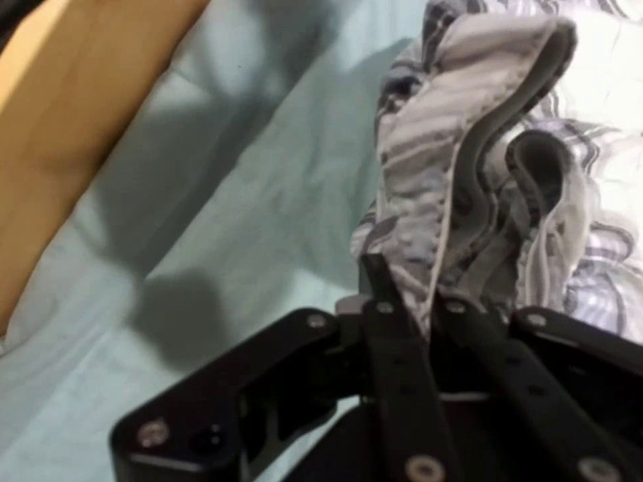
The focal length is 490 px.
- nearest to cam (point <1, 392>|point <499, 454>): point <499, 454>
- nearest to cam (point <104, 133>|point <400, 440>): point <400, 440>
- depth reading for point <23, 395>: 48.5cm
